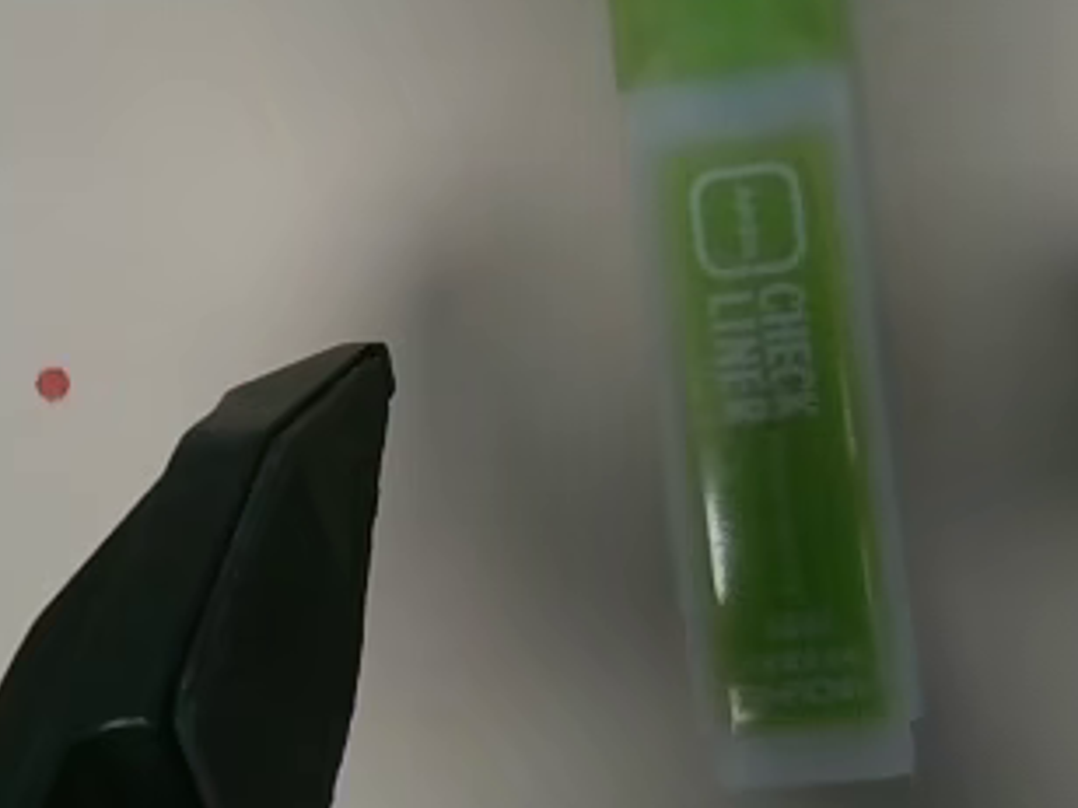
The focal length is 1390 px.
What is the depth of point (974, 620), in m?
0.152
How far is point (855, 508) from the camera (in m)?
0.141
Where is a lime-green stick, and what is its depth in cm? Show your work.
Location: (764, 404)
Edges: (662, 282), (867, 259)
Size in the image = sqrt((867 - 662)^2 + (282 - 259)^2) = 206 px
True size: about 2.1 cm
Distance from the camera = focal length * true size / size in the image = 1390 * 2.1 / 206 = 14.2 cm
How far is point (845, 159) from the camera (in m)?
0.141
